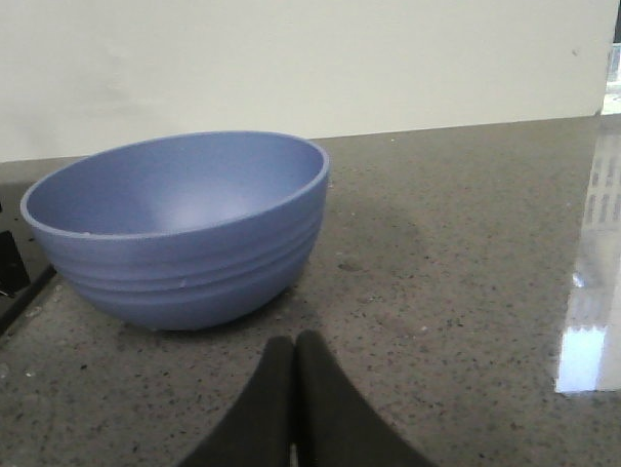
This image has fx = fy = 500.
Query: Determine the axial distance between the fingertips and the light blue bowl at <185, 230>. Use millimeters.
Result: 77
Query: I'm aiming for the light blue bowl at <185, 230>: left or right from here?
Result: left
